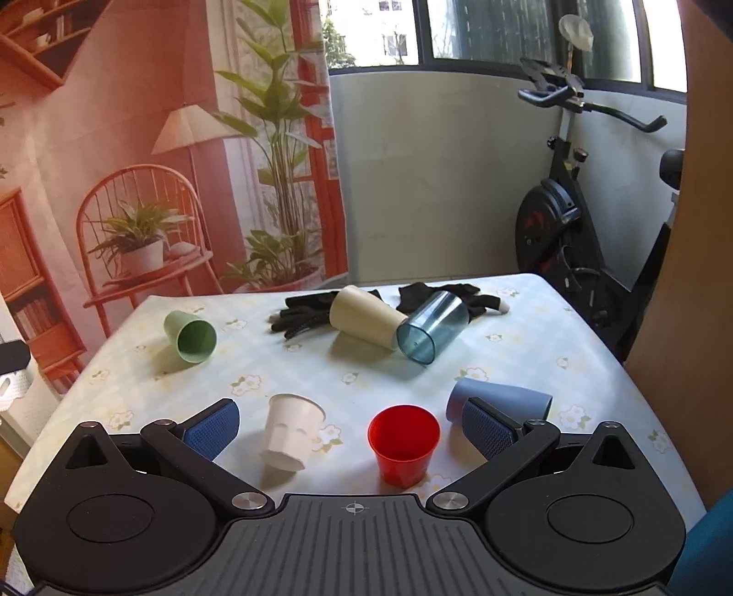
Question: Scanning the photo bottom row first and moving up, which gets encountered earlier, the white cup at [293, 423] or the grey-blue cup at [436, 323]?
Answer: the white cup

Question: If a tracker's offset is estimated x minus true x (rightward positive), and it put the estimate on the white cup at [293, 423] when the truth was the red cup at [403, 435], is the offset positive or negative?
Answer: negative

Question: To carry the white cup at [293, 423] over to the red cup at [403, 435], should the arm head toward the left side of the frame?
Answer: no

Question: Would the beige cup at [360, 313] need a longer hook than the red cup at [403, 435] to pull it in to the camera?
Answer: yes

